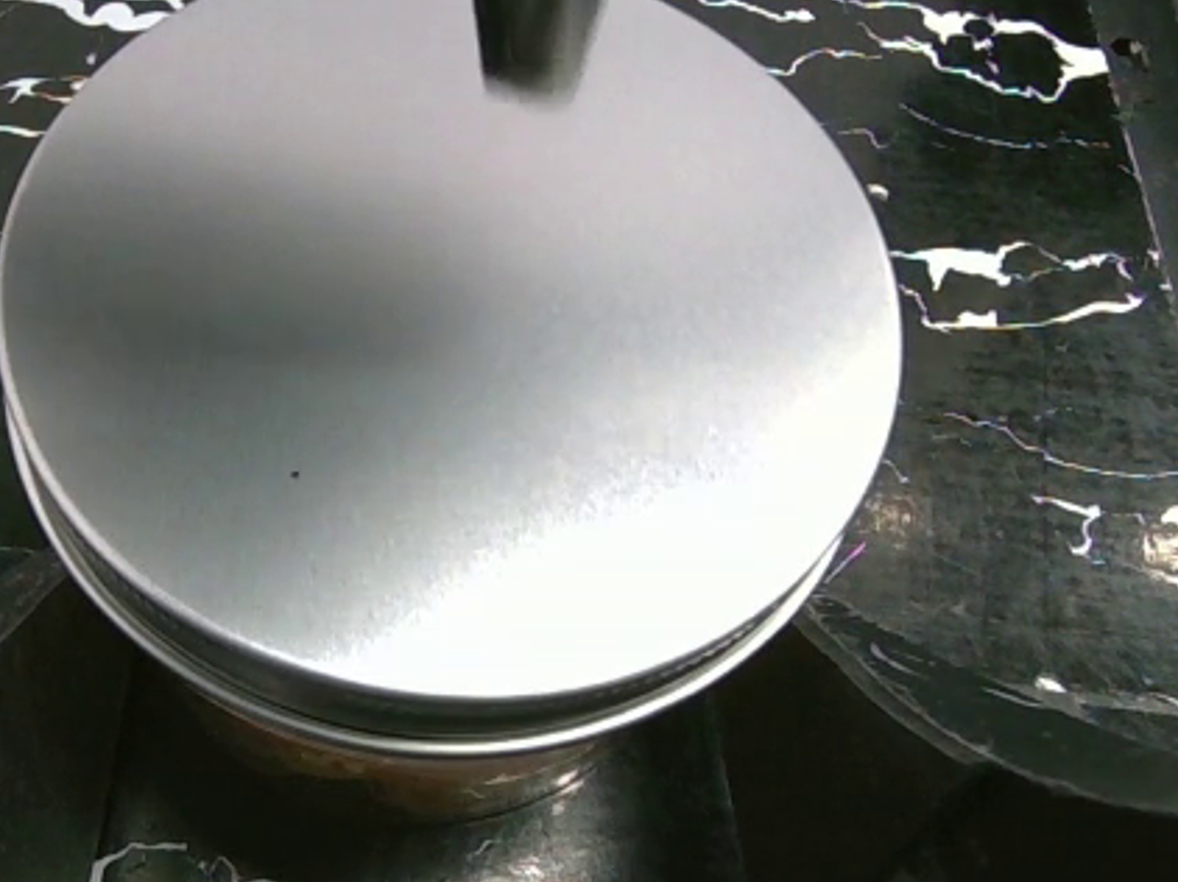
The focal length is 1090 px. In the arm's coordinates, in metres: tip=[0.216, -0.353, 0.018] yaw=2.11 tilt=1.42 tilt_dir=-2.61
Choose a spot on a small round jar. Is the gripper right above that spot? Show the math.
Small round jar: pixel (450, 408)
Going straight down, the gripper lands at: (431, 566)
Error right in the image ≈ -0.002 m
Error up in the image ≈ -0.013 m, after correcting for the viewing angle (in raw pixels, the point is above the landing spot)
Image right, in the arm's axes = (cos(yaw), sin(yaw)) = (cos(2.11), sin(2.11)) = (-0.513, 0.858)
Image up, in the arm's axes = (-sin(yaw), cos(yaw)) = (-0.858, -0.513)
Move = error right * image right + error up * image up = -0.002 * (-0.513, 0.858) + (-0.013) * (-0.858, -0.513) = (0.012, 0.005) m
Goal = tip + move = (0.216, -0.353) + (0.012, 0.005) = (0.228, -0.348) m
Distance to move = sqrt(0.012^2 + 0.005^2) = 0.013 m
Lined up (within 0.02 m)? 0.013 < 0.02, so yes
